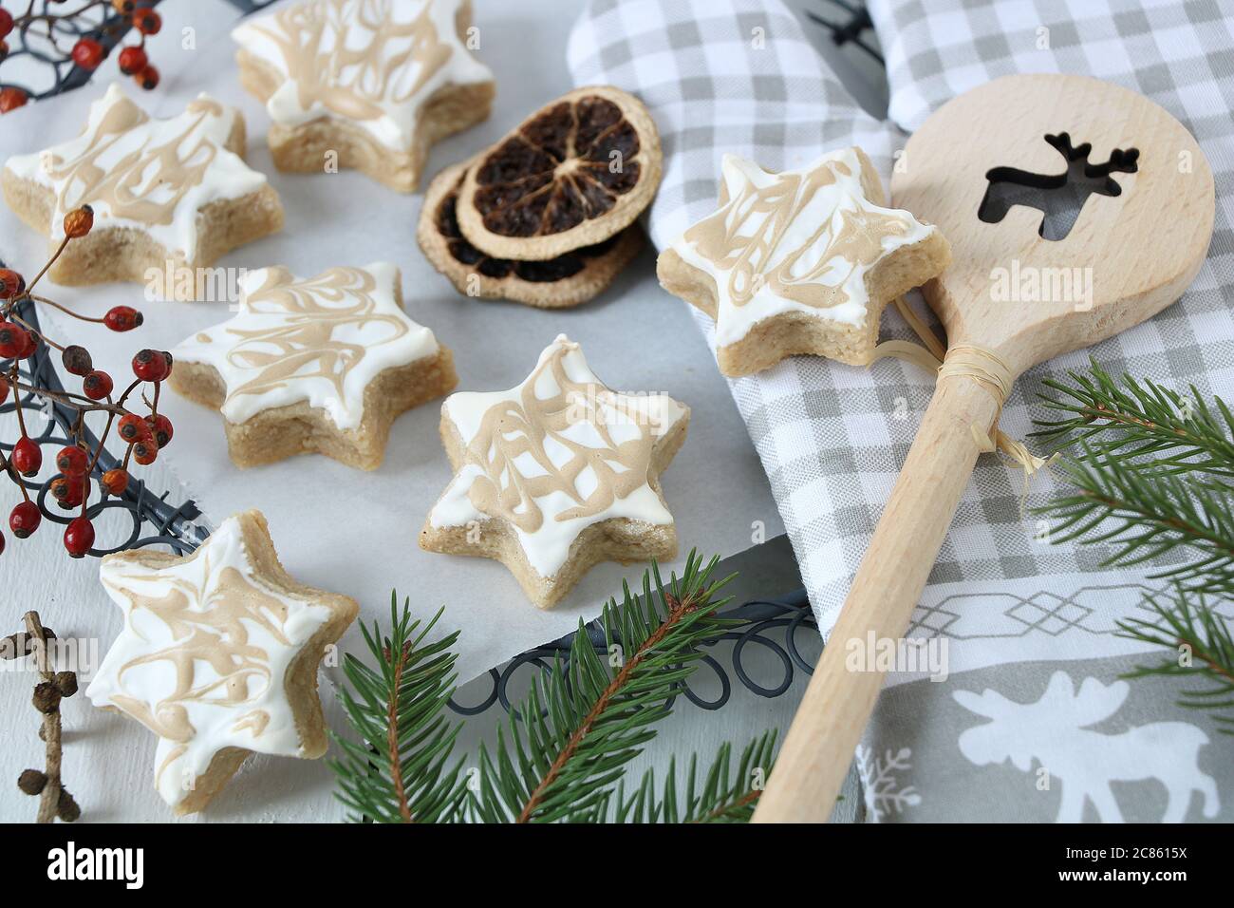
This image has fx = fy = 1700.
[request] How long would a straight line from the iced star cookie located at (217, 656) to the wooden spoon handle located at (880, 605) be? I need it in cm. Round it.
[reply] ~14 cm
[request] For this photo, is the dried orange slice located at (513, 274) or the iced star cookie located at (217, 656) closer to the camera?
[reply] the iced star cookie
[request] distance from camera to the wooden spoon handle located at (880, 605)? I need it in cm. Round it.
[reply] ~34 cm
